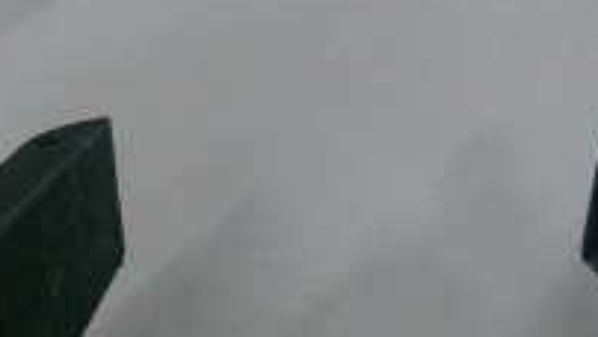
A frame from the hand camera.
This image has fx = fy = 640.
> Find the distance between the point at (122, 10) and the camera. (Unit: millimeters) Return JSON.
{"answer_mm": 154}
> Find the distance between the point at (398, 28) and the camera. (Unit: millimeters) Return JSON.
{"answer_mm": 151}
> Find the distance between the point at (229, 273) and the camera. (Unit: millimeters) Return JSON.
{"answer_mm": 123}
> Find the distance between the point at (439, 93) and the camera. (Unit: millimeters) Return JSON.
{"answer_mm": 142}
> Find the distance between the point at (170, 323) and the camera. (Unit: millimeters) Return JSON.
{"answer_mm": 118}
> Find the distance between the point at (244, 270) and the camera. (Unit: millimeters) Return JSON.
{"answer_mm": 123}
> What's the camera depth reading for the point at (294, 258) in millimeters? Return JSON.
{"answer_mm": 124}
